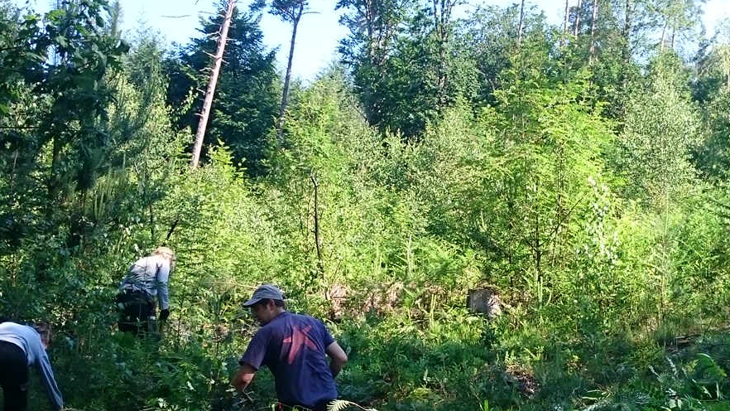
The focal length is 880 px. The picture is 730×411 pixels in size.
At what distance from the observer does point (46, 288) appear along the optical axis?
855 cm

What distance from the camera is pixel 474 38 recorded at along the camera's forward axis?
43258 mm

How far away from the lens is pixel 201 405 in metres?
6.46

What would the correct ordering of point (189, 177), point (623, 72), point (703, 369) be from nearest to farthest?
1. point (703, 369)
2. point (189, 177)
3. point (623, 72)

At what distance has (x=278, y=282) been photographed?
1249cm

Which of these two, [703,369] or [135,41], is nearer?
[703,369]

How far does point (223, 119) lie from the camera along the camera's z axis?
3660 centimetres

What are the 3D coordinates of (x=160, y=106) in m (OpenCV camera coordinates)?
(-4.92, -2.41, 23.37)

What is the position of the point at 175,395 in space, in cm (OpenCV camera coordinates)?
(-138, 142, 687)

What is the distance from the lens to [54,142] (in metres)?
7.65

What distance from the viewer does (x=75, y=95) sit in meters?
6.70

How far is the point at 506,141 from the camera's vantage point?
442 inches

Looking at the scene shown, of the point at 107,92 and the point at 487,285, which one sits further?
the point at 487,285

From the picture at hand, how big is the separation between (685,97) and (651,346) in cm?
2177

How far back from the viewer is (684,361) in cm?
711

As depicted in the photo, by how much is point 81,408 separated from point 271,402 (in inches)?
80.3

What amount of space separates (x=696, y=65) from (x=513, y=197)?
39.3 meters

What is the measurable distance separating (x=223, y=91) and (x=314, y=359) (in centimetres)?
3573

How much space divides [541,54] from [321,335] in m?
7.08

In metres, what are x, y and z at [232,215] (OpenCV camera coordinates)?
(-2.11, 0.18, 15.26)

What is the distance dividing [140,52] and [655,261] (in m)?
34.3

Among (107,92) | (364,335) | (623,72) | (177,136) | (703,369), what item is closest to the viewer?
(703,369)

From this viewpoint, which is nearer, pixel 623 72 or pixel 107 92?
pixel 107 92
